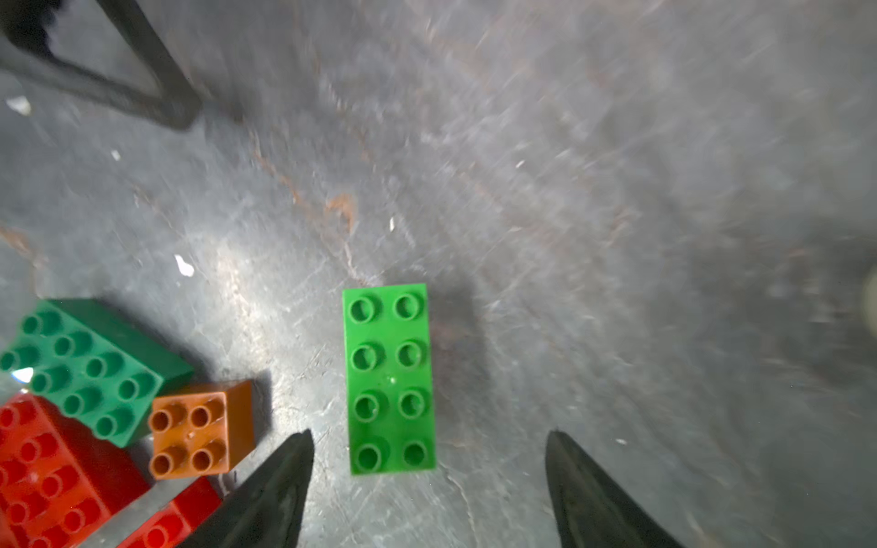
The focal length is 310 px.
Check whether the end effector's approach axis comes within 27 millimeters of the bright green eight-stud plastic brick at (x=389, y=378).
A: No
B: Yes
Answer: B
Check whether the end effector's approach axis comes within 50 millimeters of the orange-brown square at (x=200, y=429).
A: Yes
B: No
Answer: B
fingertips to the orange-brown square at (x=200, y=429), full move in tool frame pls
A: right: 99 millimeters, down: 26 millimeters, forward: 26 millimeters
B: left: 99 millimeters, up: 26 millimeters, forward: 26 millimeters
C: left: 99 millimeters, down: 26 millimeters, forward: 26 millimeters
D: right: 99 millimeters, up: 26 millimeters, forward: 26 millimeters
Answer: C
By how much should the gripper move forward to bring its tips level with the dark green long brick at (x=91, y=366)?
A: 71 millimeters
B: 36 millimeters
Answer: B
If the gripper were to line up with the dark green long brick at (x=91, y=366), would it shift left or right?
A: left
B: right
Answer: A
